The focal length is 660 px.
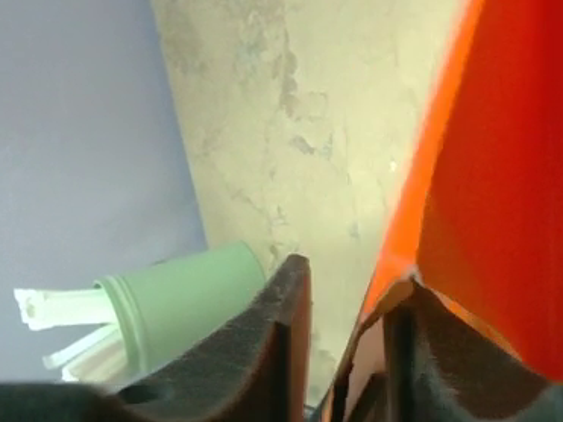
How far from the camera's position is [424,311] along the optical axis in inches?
4.14

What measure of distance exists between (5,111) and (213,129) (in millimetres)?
242

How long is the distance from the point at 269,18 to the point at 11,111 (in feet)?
1.195

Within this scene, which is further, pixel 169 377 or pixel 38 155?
pixel 38 155

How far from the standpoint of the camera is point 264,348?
0.095 m

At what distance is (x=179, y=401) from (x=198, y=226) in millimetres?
805

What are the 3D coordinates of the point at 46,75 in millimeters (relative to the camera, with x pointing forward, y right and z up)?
(803, -273, 160)

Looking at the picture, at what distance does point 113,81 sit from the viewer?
0.835 m

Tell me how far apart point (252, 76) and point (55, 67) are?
0.979 ft

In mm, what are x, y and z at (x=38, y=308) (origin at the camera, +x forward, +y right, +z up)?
(687, -240, -98)

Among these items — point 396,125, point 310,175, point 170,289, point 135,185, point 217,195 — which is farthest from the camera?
point 135,185

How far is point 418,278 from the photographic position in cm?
12.5

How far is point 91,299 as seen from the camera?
689 millimetres

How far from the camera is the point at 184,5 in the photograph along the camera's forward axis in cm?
73.6

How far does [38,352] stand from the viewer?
78.1 centimetres

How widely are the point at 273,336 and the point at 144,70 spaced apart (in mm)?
797

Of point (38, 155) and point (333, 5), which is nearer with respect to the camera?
point (333, 5)

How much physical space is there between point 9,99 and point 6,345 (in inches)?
10.91

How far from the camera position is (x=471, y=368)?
0.082 meters

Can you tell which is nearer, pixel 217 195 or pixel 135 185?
pixel 217 195

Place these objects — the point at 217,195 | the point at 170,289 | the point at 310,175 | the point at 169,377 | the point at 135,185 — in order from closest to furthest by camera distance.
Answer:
the point at 169,377, the point at 310,175, the point at 170,289, the point at 217,195, the point at 135,185

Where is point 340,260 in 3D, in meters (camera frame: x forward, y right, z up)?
(0.564, 0.052, -0.042)

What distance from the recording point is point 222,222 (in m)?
0.779
